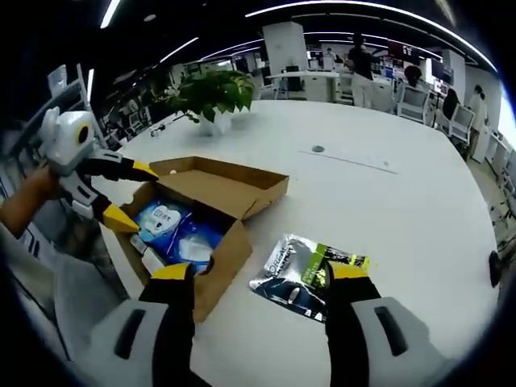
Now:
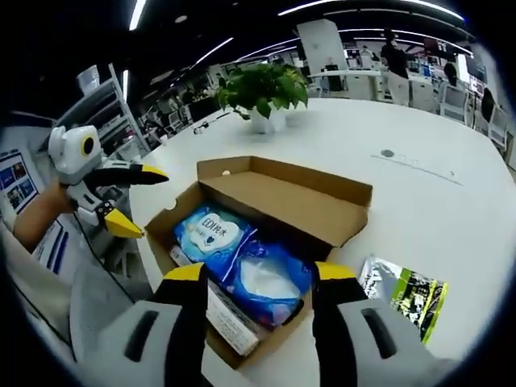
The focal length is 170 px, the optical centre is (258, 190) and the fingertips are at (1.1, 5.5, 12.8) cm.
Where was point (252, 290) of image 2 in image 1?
[186, 257]
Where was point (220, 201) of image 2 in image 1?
[168, 195]
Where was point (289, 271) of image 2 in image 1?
[211, 242]
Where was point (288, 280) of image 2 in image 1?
[210, 248]
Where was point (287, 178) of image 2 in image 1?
[222, 174]
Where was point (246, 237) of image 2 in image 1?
[183, 219]
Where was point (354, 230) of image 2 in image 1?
[255, 207]
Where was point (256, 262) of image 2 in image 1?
[190, 237]
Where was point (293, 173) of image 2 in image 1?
[226, 170]
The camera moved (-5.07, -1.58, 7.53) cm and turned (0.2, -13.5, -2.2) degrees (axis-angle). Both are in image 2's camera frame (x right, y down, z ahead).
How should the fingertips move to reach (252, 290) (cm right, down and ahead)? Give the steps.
Match in image 1: (186, 257)
Lens distortion: too large to triangulate
Depth by eye ~ 17.1 cm
Right of the camera ~ -0.7 cm
Down from the camera ~ 11.5 cm
Offset = (right, down, depth) - fingertips = (-0.7, 11.5, 17.1) - (1.1, 5.5, 12.8) = (-1.8, 6.0, 4.3) cm
Is that point where the fingertips would close? no
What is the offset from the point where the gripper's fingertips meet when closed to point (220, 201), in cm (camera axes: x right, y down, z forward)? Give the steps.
Match in image 1: (168, 195)
Lens distortion: small
With the camera's turn undone = (168, 195) rotated by (-0.2, 13.5, 2.2) degrees = (214, 193)
Parallax in y = 193 - 201 = -8 px, too small to triangulate
Depth by eye ~ 30.4 cm
Right of the camera ~ -7.0 cm
Down from the camera ~ 2.1 cm
Offset = (right, down, depth) - fingertips = (-7.0, 2.1, 30.4) - (1.1, 5.5, 12.8) = (-8.1, -3.4, 17.6) cm
Is that point where the fingertips would close? no
